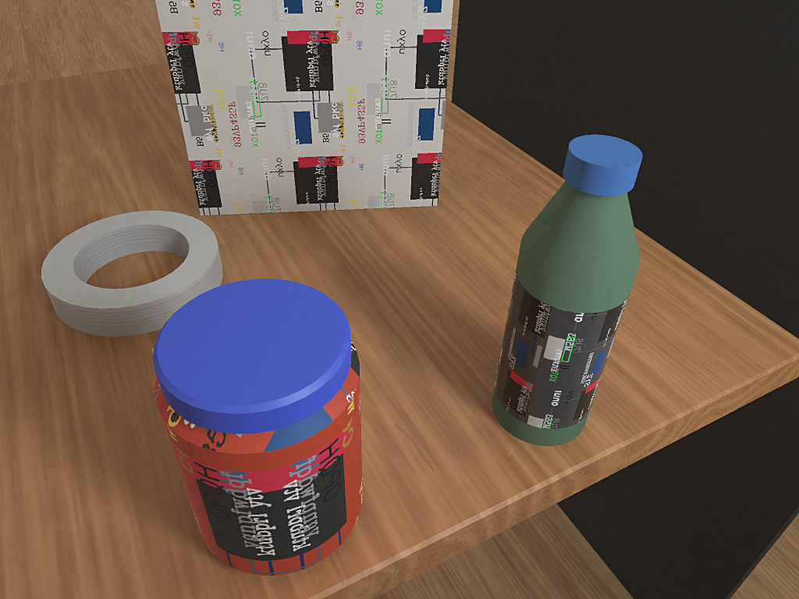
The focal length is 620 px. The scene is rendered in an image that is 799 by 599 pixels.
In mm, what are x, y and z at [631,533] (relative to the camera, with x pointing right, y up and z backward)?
(354, -358, -943)

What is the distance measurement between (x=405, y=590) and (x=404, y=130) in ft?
2.569

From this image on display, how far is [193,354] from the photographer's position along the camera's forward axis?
22.8 cm

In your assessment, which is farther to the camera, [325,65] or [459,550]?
[325,65]

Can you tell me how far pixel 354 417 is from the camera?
0.250 metres

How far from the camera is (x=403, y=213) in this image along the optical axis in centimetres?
52.3

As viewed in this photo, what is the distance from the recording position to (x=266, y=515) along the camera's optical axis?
9.63 inches

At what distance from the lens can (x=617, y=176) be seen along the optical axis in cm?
24.8

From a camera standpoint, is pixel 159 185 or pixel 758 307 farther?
pixel 758 307

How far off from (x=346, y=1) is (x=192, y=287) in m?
0.219

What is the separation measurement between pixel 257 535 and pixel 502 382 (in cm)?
15.1

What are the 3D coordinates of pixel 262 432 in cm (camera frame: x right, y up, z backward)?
(-4.9, -4.7, -22.0)

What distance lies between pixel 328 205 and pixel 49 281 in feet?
0.708

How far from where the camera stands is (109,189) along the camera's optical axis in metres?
0.540

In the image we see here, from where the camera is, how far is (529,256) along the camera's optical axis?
28.1 cm

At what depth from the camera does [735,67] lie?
58.7cm

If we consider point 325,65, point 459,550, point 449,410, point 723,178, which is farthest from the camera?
point 723,178
